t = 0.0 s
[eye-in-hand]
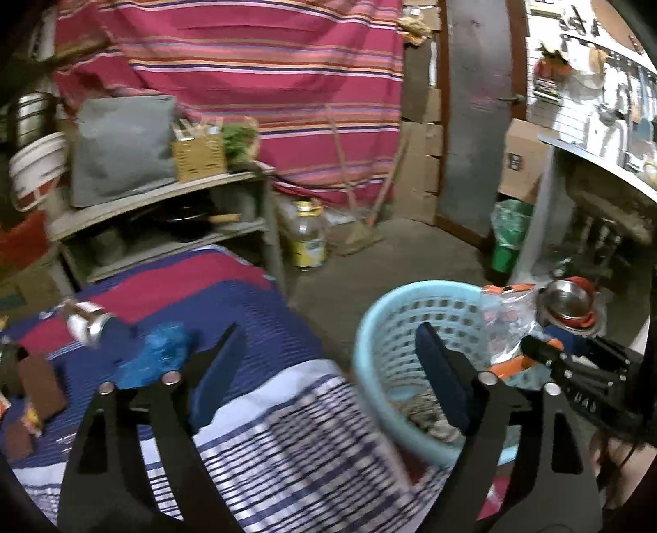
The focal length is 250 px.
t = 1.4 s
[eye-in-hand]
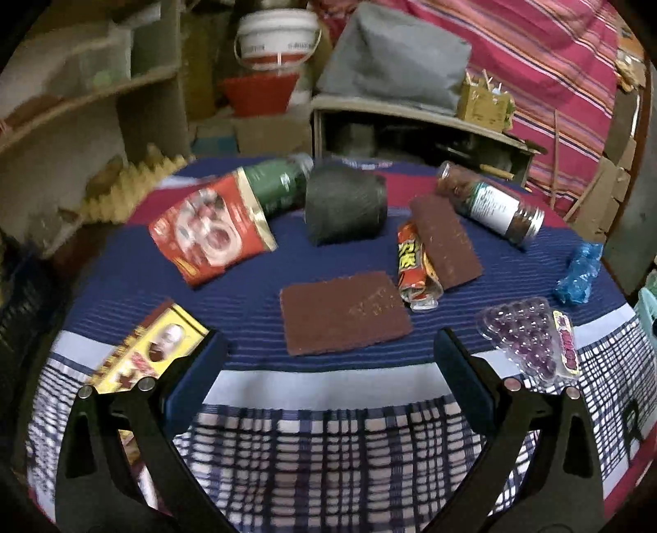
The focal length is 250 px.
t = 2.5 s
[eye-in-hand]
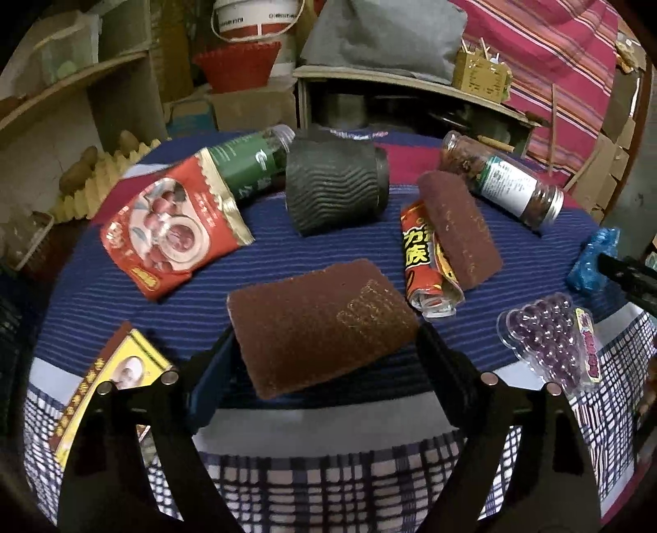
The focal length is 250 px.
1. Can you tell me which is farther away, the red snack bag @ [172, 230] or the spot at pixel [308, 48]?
The spot at pixel [308, 48].
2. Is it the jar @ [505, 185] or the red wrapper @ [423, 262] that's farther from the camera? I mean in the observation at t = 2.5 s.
The jar.
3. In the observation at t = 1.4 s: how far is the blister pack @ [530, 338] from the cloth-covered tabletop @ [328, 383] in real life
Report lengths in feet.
0.5 feet.
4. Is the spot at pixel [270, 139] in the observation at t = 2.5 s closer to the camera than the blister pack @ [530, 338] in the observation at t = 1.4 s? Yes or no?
No.
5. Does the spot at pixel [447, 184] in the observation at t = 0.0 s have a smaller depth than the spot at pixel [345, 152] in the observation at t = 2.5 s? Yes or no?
No.
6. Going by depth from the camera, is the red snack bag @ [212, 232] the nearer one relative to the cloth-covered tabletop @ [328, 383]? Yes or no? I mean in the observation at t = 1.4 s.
No.
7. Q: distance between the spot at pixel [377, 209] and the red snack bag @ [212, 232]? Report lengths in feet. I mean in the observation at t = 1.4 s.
0.5 feet.
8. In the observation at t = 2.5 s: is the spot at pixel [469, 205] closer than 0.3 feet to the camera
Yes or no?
No.
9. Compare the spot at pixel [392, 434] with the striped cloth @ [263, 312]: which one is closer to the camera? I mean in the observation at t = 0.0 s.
The spot at pixel [392, 434].
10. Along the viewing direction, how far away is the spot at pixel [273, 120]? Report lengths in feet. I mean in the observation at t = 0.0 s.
3.5 feet.
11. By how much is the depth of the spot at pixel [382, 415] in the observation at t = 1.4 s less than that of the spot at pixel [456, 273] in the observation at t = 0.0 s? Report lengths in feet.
3.6 feet.
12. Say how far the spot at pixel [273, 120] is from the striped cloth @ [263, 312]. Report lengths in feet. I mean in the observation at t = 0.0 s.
3.5 feet.
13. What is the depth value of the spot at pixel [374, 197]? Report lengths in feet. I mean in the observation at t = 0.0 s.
5.1 feet.
